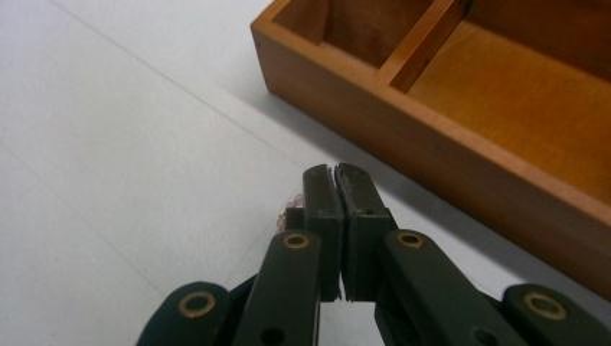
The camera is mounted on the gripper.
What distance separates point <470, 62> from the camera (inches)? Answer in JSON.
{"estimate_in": 7.4}

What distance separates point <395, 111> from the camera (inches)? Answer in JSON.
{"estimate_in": 5.0}

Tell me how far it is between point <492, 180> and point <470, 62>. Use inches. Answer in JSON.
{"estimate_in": 3.9}

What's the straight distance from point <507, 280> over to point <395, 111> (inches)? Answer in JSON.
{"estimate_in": 3.8}

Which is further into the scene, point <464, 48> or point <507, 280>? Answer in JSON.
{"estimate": "point <464, 48>"}

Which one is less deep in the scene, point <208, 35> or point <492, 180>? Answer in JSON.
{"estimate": "point <492, 180>"}

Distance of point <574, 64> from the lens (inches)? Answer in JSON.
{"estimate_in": 7.1}

